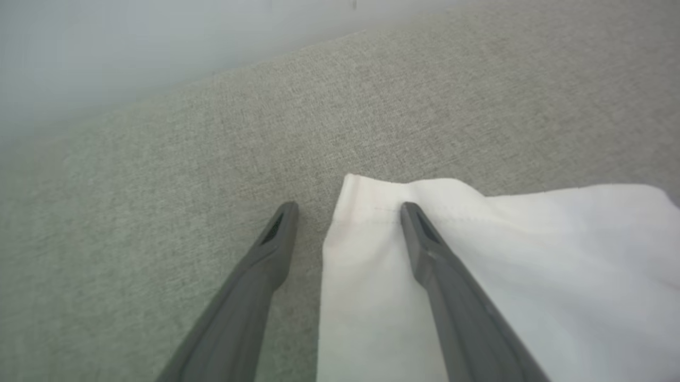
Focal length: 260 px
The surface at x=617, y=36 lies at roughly 6 in from the camera.
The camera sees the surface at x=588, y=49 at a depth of 6 in.
